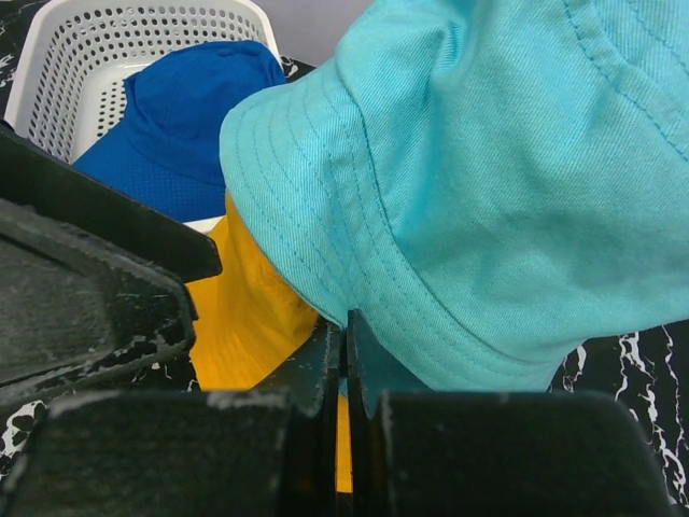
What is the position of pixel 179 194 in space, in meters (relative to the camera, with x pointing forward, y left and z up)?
(0.384, 0.155, 0.063)

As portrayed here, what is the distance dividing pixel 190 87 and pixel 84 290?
1.217 feet

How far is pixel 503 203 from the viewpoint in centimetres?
11.4

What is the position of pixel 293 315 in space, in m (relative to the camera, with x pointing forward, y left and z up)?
(0.149, 0.020, -0.018)

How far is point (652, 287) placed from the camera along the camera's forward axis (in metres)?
0.126

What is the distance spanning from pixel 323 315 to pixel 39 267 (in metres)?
0.072

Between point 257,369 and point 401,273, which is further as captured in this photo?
point 257,369

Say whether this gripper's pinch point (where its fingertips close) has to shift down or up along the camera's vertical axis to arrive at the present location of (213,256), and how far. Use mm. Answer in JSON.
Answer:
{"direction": "up", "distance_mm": 21}

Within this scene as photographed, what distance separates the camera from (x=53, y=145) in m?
0.406

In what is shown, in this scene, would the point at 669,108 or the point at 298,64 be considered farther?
the point at 298,64

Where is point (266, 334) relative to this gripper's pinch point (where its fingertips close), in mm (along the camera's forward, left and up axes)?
(9, 29, -7)

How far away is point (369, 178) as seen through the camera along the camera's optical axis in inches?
5.00

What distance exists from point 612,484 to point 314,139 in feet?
0.357

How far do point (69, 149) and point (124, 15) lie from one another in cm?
18.1

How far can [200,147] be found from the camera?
1.265ft

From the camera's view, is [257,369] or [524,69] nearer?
[524,69]

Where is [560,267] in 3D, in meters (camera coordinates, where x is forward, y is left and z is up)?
(0.128, -0.065, -0.001)

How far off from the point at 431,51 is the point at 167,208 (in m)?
0.320

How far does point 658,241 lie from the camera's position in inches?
4.34

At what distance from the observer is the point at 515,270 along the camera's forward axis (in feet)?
0.427

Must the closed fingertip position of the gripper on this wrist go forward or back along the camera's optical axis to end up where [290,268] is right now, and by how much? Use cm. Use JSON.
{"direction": "back", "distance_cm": 3.2}

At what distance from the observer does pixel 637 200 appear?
103 millimetres

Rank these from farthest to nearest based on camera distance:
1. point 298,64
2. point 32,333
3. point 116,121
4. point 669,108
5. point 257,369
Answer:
point 298,64 > point 116,121 > point 257,369 > point 669,108 > point 32,333

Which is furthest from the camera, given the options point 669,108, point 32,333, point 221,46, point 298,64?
point 298,64

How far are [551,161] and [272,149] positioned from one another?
0.247 ft

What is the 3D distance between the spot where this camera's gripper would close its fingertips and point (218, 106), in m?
0.308

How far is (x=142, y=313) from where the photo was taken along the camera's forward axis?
0.231ft
